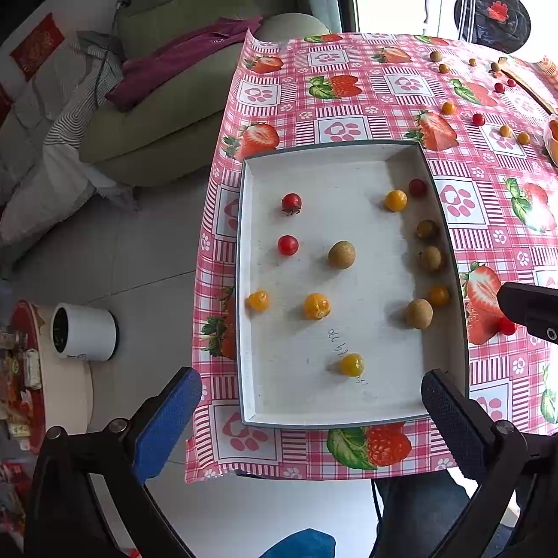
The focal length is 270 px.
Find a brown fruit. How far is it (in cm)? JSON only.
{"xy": [420, 312], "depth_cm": 22.4}
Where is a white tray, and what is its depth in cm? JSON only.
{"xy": [291, 382], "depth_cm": 25.1}
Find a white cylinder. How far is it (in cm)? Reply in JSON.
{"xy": [86, 338], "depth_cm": 75.8}
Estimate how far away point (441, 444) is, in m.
0.21
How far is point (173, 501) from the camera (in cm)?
75.4
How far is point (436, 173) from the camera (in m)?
0.28
